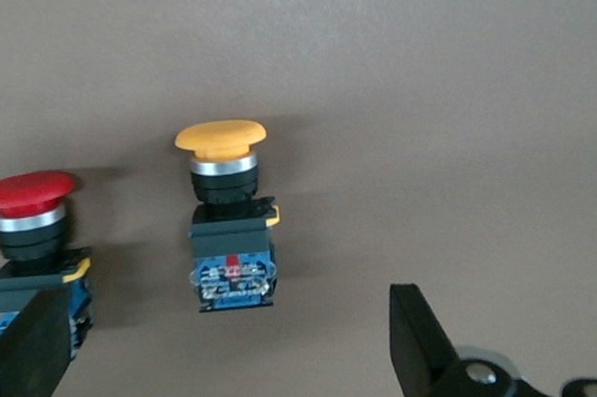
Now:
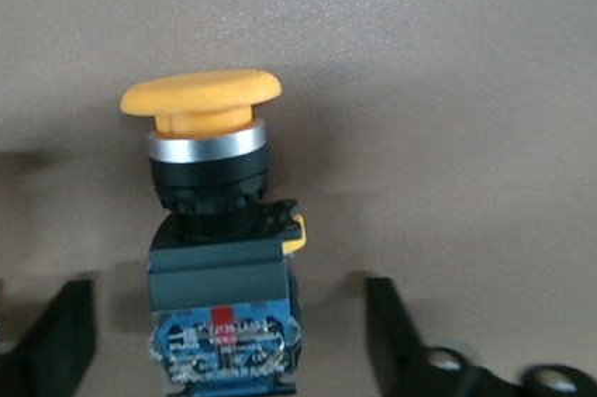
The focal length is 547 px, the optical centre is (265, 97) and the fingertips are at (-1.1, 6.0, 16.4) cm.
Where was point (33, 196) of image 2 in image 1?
[114, 194]
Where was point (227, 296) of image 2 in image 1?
[235, 249]
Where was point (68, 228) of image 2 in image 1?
[136, 213]
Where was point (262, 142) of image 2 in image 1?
[255, 164]
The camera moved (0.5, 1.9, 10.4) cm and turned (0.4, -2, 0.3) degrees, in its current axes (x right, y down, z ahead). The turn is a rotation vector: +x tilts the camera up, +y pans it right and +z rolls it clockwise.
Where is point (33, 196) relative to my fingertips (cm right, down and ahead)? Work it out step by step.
Same point in image 1: (114, 194)
Lens distortion: small
With the camera's turn undone = (114, 194) rotated by (-0.4, 2, -0.3) degrees = (135, 198)
Shift in x = 135 - 33 = 102 px
Pixels from centre = 135 - 265 = -130 px
Depth = (focal length * move right - pixels from centre * move ahead) / shift = (547 * 0.5 - (-130) * 10.4) / 102 = (273.5 - (-1352)) / 102 = 1625.5 / 102 = 15.9 cm
Right of the camera = (x - centre x) * depth / focal length = (33 - 265) * 15.9 / 547 = -6.7 cm
Down from the camera = (y - centre y) * depth / focal length = (196 - 97) * 15.9 / 547 = 2.9 cm
Offset = (right, down, depth) - fingertips = (-6.7, 2.9, 15.9) - (-1.1, 6.0, 16.4) = (-5.6, -3.1, -0.5) cm
Between the fingers? no
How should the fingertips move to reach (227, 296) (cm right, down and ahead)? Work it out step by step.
Same point in image 1: (235, 249)
Lens distortion: small
With the camera's turn undone = (235, 249) rotated by (-0.4, 2, -0.3) degrees = (255, 253)
Shift in y = 253 - 296 = -43 px
Pixels from centre = 253 - 97 = 156 px
Depth = (focal length * move down - pixels from centre * move ahead) / shift = (547 * 1.9 - 156 * 10.4) / (-43) = (1039.3 - 1622.4) / (-43) = -583.1 / (-43) = 13.6 cm
Right of the camera = (x - centre x) * depth / focal length = (227 - 265) * 13.6 / 547 = -0.9 cm
Down from the camera = (y - centre y) * depth / focal length = (296 - 97) * 13.6 / 547 = 4.9 cm
Offset = (right, down, depth) - fingertips = (-0.9, 4.9, 13.6) - (-1.1, 6.0, 16.4) = (0.2, -1.1, -2.8) cm
Between the fingers? maybe
